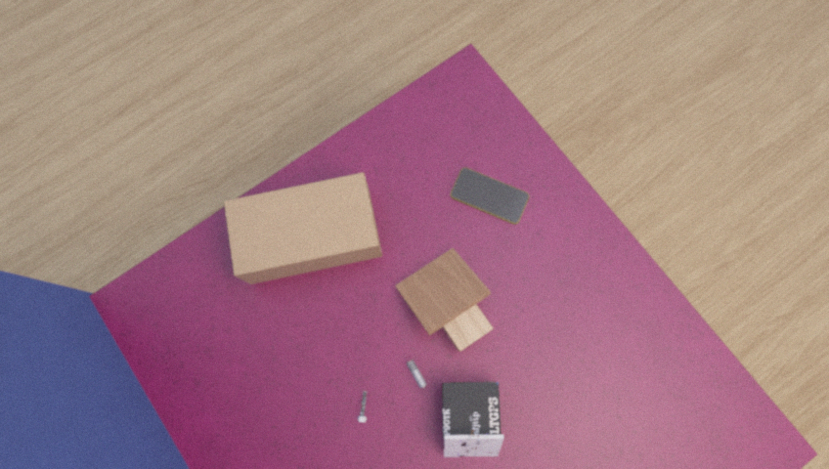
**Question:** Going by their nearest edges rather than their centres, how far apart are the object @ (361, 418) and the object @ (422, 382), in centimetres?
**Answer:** 8.3

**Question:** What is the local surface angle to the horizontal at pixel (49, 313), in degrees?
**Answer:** 90

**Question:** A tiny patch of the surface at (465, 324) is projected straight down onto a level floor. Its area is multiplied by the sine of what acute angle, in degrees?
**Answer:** 90

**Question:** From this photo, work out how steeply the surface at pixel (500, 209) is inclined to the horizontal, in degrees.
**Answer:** 0

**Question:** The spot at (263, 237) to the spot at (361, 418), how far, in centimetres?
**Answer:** 35.7

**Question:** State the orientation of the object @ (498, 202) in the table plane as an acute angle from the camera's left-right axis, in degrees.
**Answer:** 24

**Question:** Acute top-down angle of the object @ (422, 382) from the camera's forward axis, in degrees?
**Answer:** 26

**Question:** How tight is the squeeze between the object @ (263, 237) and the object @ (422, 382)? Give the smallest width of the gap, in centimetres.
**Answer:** 19.8

